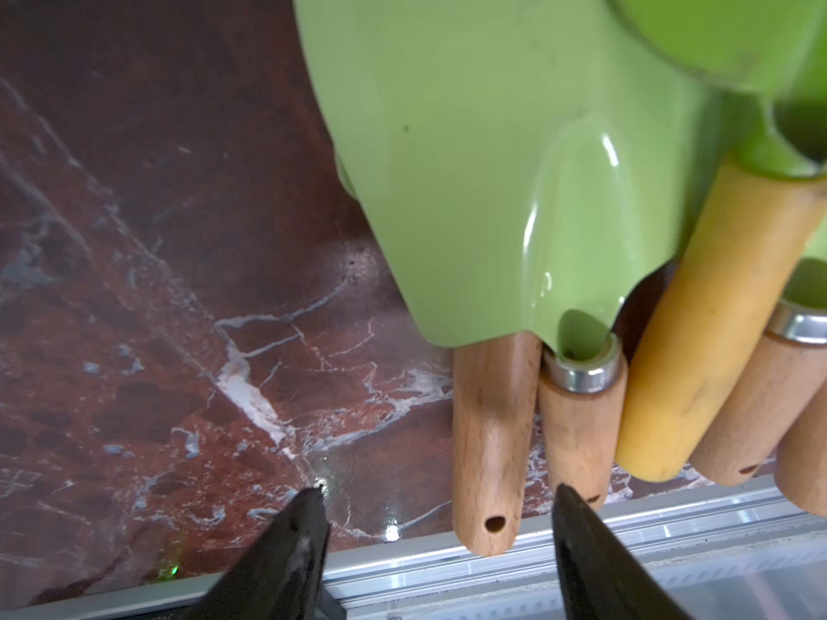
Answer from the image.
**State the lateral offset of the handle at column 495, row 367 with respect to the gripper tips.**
Right: 1.3 cm

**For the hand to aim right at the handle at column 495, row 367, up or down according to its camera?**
Up

